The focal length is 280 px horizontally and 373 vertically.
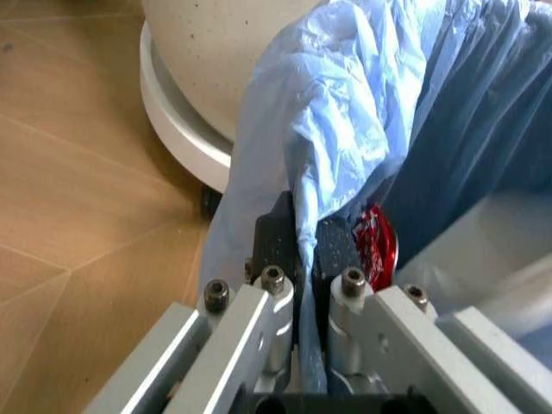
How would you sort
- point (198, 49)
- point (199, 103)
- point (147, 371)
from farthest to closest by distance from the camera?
point (199, 103), point (198, 49), point (147, 371)

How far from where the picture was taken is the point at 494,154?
0.20 meters

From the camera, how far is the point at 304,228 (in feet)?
0.34

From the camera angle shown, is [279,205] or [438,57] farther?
[438,57]

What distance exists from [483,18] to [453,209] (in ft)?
0.36

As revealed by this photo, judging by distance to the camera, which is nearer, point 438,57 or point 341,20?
point 341,20

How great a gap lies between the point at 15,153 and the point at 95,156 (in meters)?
0.10

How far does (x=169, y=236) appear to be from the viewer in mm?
416

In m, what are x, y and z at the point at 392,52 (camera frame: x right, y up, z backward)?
(0.057, 0.056, -0.133)

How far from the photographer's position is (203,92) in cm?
32.8

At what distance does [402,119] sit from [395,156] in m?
0.01

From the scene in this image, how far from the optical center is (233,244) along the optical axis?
150 mm

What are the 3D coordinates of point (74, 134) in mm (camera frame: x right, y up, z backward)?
(-316, 88, -437)

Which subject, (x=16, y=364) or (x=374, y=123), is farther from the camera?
(x=16, y=364)

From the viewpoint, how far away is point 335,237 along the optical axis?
106 millimetres

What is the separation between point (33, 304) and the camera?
12.83 inches

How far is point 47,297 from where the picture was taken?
33.3 cm

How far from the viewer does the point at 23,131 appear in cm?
41.2

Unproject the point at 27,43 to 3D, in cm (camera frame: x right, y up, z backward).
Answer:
(-43.0, 21.4, -48.1)

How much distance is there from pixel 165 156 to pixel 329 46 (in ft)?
1.34

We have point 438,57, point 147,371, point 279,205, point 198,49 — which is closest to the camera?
point 147,371

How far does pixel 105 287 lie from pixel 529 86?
1.450 ft

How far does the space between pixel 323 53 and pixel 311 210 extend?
0.06 m
